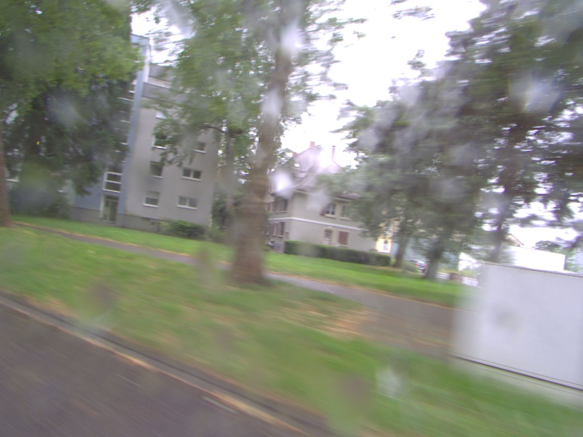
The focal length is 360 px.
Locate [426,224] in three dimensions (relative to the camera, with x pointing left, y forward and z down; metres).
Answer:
(-3.74, 10.11, 0.17)

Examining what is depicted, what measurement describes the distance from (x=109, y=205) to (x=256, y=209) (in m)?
31.4

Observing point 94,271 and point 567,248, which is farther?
point 567,248

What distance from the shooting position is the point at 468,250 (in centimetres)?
2227

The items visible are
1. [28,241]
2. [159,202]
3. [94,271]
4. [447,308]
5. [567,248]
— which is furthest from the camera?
[159,202]

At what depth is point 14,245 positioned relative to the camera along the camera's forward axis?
8.64 metres

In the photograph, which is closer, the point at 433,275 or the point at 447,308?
the point at 447,308

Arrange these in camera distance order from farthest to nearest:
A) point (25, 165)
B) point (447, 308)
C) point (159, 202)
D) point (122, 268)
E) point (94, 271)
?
point (159, 202)
point (25, 165)
point (447, 308)
point (122, 268)
point (94, 271)

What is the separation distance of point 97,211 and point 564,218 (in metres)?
33.2

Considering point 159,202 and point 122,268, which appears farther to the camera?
point 159,202

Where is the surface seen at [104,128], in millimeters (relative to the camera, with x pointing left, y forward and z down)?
(13538, 25853, -6268)

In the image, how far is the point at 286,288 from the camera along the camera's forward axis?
7.76 metres

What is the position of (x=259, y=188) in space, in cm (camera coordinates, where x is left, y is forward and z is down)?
(68, 755, -61)

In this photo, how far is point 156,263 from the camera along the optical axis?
9.91 m

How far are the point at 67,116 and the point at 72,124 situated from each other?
972 millimetres

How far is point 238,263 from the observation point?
299 inches

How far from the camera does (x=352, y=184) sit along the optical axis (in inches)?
845

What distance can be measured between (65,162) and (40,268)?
2049 cm

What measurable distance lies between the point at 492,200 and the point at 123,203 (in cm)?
3012

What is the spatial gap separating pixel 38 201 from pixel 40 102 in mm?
5958

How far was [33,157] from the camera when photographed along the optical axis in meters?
20.2

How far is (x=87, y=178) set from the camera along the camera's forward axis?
22792 millimetres

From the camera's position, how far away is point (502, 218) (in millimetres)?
12167
